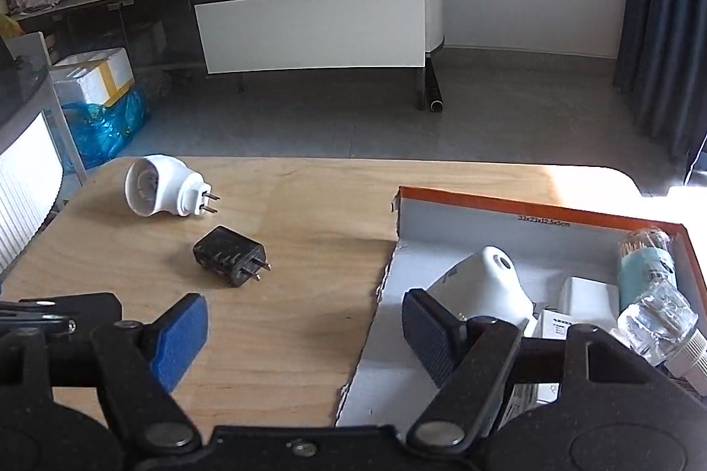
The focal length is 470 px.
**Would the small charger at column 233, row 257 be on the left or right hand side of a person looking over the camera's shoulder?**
Left

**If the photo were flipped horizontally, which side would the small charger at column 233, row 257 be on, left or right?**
Right

